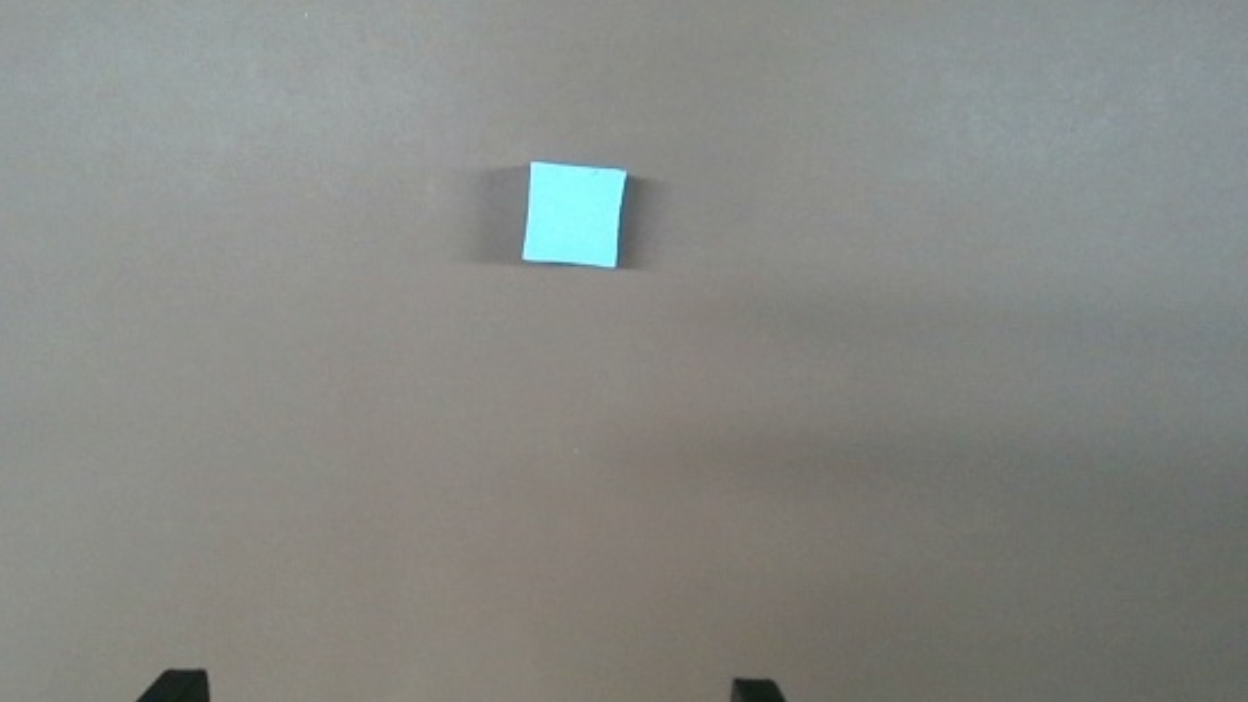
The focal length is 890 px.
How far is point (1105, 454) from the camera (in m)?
0.626
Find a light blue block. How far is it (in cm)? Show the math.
Location: (572, 226)
Endpoints: (569, 262), (578, 167)
Size in pixels = √((578 − 569)² + (262 − 167)²) = 95 px
Real size ≈ 5.8 cm
Distance from the camera = focal length × real size ÷ size in pixels = 890 × 5.8 ÷ 95 = 54.3 cm
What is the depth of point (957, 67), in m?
0.574
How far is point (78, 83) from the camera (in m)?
0.595
